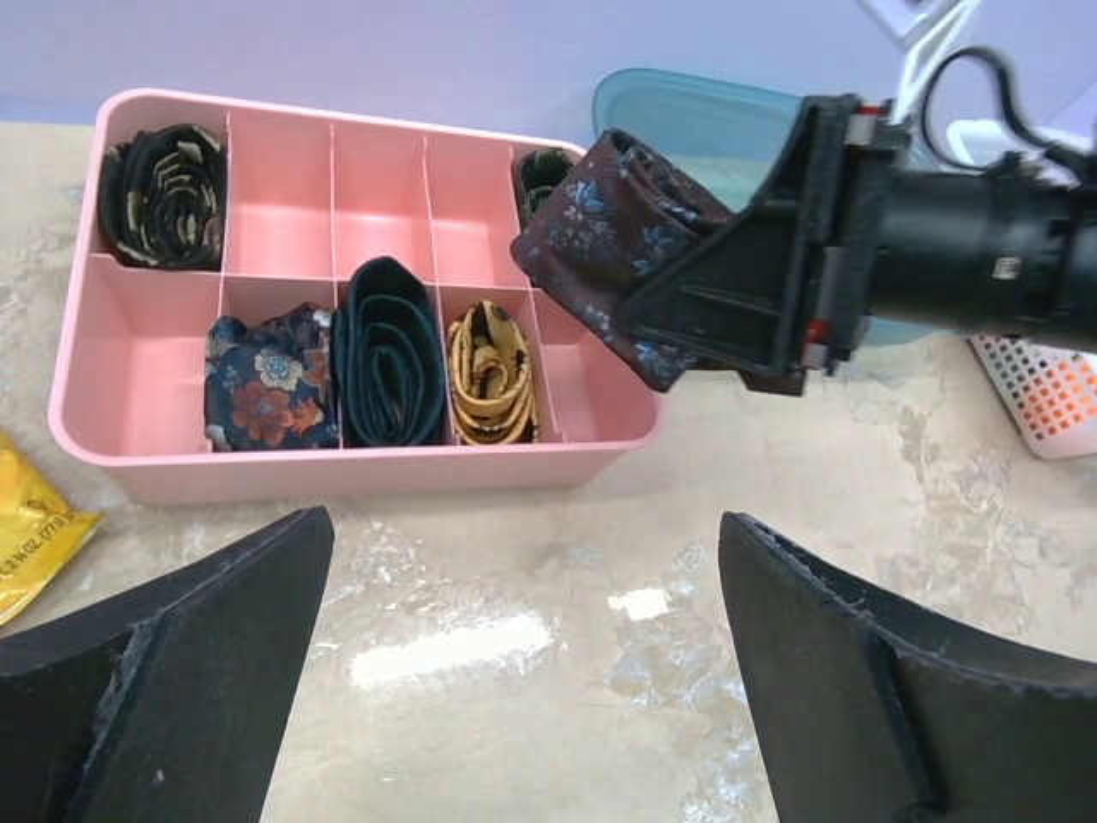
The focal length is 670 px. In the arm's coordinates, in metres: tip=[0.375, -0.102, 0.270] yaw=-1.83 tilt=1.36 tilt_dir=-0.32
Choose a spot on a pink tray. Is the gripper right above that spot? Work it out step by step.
Pink tray: at (333, 189)
Spot straight below the gripper: (410, 681)
Offset right in the image ≈ -0.089 m
Offset up in the image ≈ 0.305 m
Image right, in the arm's axes = (cos(yaw), sin(yaw)) = (cos(-1.83), sin(-1.83)) = (-0.256, -0.967)
Image up, in the arm's axes = (-sin(yaw), cos(yaw)) = (0.967, -0.256)
Move = offset right × image right + offset up × image up = -0.089 × (-0.256, -0.967) + 0.305 × (0.967, -0.256) = (0.318, 0.008) m
Target = tip + move = (0.375, -0.102) + (0.318, 0.008) = (0.693, -0.094) m
Length of the move = √(0.318² + 0.008²) = 0.318 m
Lined up (within 0.02 m)? 0.318 ≥ 0.02, so no
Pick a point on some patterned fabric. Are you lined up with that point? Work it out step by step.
Patterned fabric: at (268, 376)
Spot straight below the gripper: (410, 681)
Offset right in the image ≈ -0.094 m
Offset up in the image ≈ 0.131 m
Image right, in the arm's axes = (cos(yaw), sin(yaw)) = (cos(-1.83), sin(-1.83)) = (-0.256, -0.967)
Image up, in the arm's axes = (-sin(yaw), cos(yaw)) = (0.967, -0.256)
Move = offset right × image right + offset up × image up = -0.094 × (-0.256, -0.967) + 0.131 × (0.967, -0.256) = (0.151, 0.057) m
Target = tip + move = (0.375, -0.102) + (0.151, 0.057) = (0.526, -0.045) m
Length of the move = √(0.151² + 0.057²) = 0.161 m
Lined up (within 0.02 m)? 0.161 ≥ 0.02, so no
